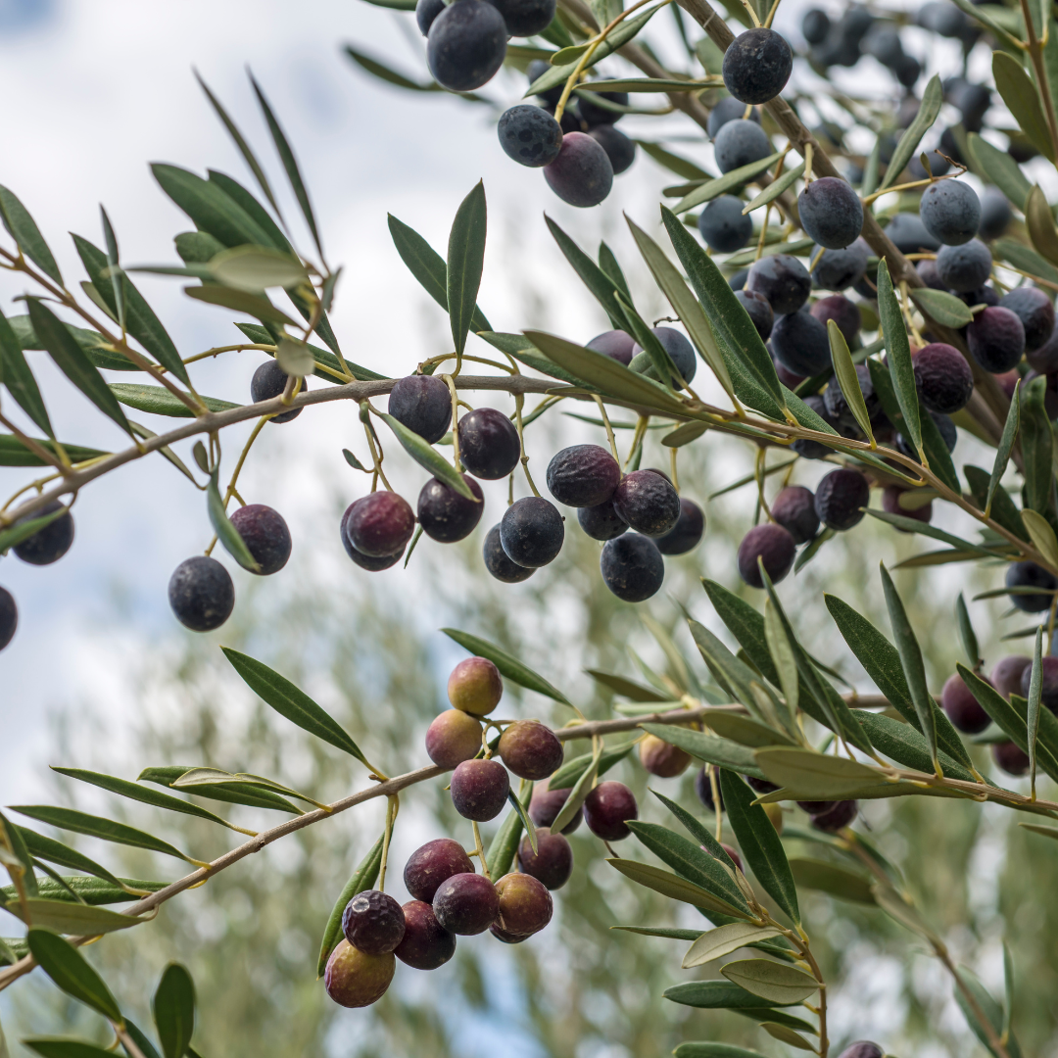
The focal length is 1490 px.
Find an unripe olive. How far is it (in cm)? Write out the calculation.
Pixel: (358, 976)
Edges: (324, 977), (393, 975)
Size in the image = sqrt((393 - 324)^2 + (977 - 975)^2) = 69 px
Physical size: about 1.5 cm
Depth = focal length * physical size / size in the image = 1490 * 1.5 / 69 = 32.4 cm
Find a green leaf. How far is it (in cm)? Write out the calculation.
Pixel: (725, 316)
Edges: (663, 207), (780, 411)
Size in the image = sqrt((780 - 663)^2 + (411 - 207)^2) = 235 px
Physical size: about 5.1 cm
Depth = focal length * physical size / size in the image = 1490 * 5.1 / 235 = 32.3 cm
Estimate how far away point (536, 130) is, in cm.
33.1
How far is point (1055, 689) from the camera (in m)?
0.371
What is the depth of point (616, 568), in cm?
35.3
